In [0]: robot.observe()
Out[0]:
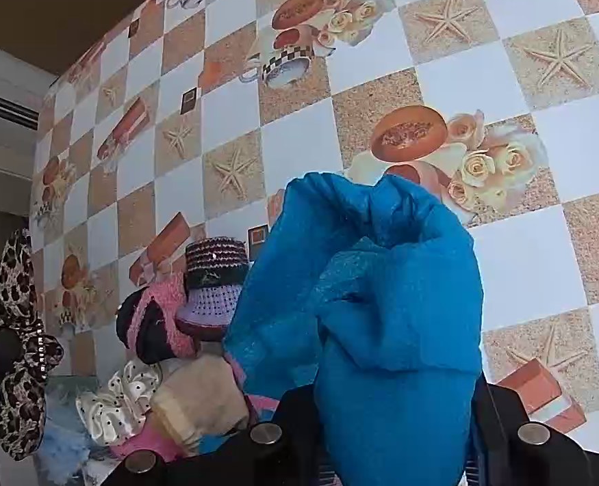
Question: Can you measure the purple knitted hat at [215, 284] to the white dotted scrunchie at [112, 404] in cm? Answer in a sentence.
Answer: The distance is about 16.2cm.

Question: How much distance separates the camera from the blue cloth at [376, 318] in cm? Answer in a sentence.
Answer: The camera is 8.6cm from the blue cloth at [376, 318].

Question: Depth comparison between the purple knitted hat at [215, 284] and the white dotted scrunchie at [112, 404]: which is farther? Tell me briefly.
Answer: Looks like the white dotted scrunchie.

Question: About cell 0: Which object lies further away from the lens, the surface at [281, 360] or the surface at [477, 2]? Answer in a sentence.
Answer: The surface at [477, 2] is the more distant one.

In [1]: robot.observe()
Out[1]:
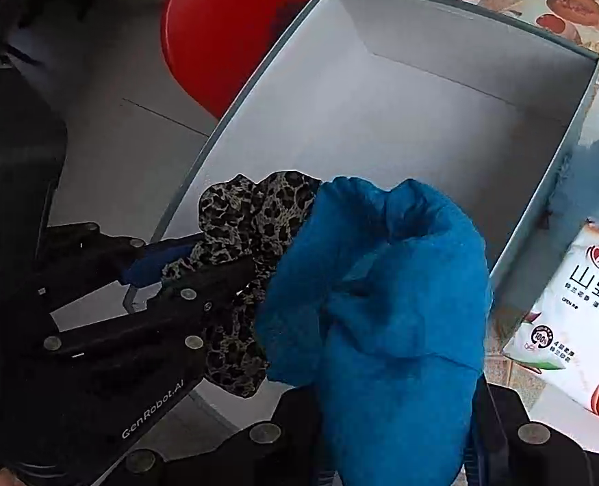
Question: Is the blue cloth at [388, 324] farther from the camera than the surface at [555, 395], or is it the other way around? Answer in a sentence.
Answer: The surface at [555, 395] lies farther out.

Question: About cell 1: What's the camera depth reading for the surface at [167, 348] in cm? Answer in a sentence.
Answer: I'd estimate 14.6cm.

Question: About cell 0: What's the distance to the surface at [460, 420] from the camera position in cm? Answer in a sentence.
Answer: It's about 7.5cm away.

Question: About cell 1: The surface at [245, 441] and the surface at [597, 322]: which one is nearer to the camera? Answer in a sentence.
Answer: The surface at [245, 441] is closer.

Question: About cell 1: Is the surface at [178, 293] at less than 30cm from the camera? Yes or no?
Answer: Yes

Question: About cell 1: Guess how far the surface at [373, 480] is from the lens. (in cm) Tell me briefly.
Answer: Close to 7.5cm.

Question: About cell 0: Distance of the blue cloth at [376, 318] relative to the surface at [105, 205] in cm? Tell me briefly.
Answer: Approximately 43.5cm.

